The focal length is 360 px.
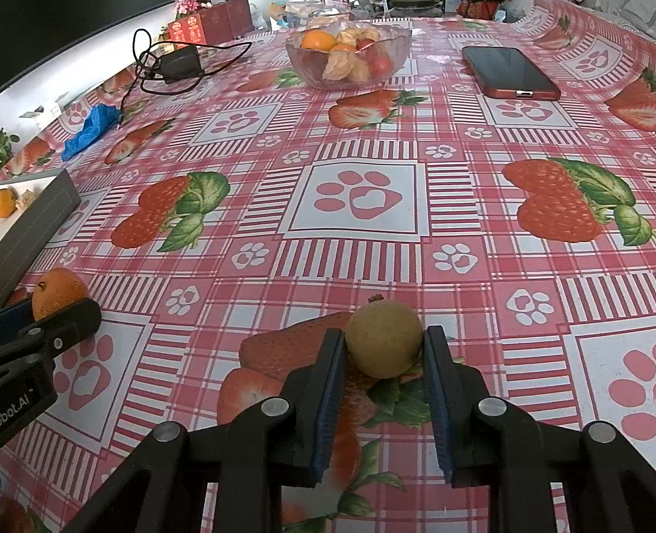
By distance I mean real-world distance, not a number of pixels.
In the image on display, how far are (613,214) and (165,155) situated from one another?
339mm

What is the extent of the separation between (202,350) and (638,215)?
0.231 metres

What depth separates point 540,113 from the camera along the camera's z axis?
0.238m

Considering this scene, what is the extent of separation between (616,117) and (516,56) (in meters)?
0.160

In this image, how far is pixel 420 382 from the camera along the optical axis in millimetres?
119

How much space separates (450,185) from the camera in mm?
189

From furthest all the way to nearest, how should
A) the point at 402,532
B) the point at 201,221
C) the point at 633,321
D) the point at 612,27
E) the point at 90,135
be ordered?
the point at 90,135 → the point at 612,27 → the point at 201,221 → the point at 633,321 → the point at 402,532

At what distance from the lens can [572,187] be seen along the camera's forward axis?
0.560 feet

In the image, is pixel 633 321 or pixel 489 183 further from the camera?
pixel 489 183

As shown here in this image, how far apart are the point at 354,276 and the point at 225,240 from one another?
7.7cm

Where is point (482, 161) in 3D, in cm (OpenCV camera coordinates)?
(9.4, -6.5, 20.1)

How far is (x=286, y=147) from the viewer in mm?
253

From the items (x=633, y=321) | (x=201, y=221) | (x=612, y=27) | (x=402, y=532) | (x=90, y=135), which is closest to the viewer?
(x=402, y=532)

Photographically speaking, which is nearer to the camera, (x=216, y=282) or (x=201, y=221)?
(x=216, y=282)

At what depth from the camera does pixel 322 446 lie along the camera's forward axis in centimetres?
7.5

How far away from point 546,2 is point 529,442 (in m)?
0.637

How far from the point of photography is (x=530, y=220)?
0.160 meters

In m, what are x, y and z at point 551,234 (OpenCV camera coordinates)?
(0.107, -0.014, 0.151)

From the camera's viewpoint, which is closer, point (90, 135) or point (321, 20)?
point (90, 135)

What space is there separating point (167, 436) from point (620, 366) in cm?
14.9

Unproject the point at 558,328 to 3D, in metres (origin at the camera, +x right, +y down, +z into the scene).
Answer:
(0.088, 0.026, 0.119)

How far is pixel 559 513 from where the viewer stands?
82 mm

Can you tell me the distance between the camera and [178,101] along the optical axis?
0.398 m
